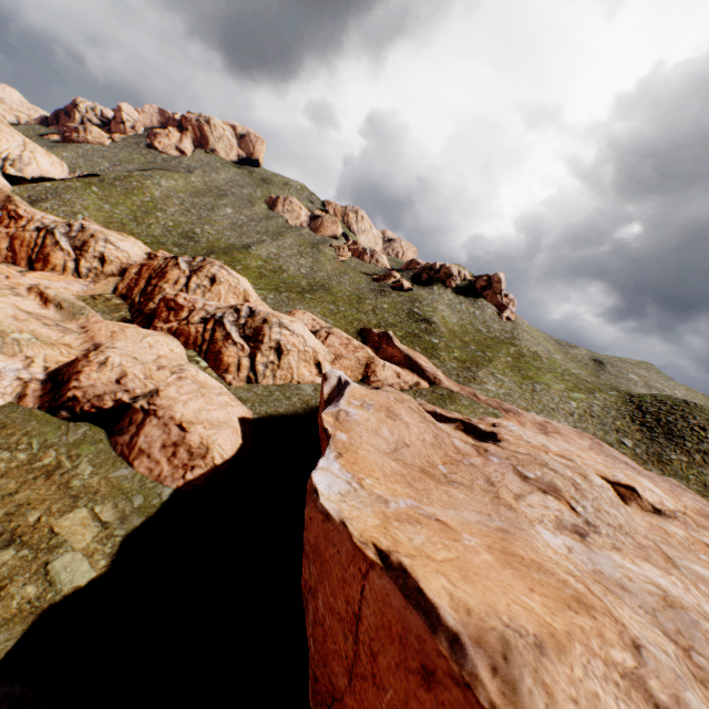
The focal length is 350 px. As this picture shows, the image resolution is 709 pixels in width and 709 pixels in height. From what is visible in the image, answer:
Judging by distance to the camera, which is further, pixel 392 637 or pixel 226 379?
pixel 226 379

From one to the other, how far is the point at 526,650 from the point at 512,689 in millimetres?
939

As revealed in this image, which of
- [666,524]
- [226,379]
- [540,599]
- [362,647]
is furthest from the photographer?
[226,379]

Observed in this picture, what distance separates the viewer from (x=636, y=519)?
22.2 meters

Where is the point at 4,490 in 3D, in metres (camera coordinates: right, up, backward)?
(-18.05, -7.01, -18.31)

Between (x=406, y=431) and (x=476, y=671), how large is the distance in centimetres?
1486

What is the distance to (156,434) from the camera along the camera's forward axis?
22766 millimetres

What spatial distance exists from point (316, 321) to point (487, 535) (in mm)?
36481

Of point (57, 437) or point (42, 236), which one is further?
point (42, 236)

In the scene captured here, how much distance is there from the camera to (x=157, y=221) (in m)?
75.2

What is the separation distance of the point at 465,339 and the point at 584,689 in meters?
55.2

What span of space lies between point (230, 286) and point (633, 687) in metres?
47.0

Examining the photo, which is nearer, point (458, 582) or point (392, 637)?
point (392, 637)

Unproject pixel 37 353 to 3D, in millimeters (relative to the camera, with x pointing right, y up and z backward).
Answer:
(-22970, 40, -25656)

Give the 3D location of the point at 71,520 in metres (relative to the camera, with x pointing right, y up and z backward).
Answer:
(-14.15, -8.28, -17.72)

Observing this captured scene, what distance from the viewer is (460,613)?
8.16 m

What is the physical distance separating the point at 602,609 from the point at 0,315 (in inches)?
1487

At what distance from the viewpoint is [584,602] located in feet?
33.6

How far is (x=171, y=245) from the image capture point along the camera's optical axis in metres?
67.3

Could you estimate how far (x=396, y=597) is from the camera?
8609 mm

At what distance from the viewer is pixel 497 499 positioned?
696 inches

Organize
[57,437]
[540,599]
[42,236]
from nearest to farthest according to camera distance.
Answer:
[540,599]
[57,437]
[42,236]

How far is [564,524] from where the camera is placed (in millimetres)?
16672
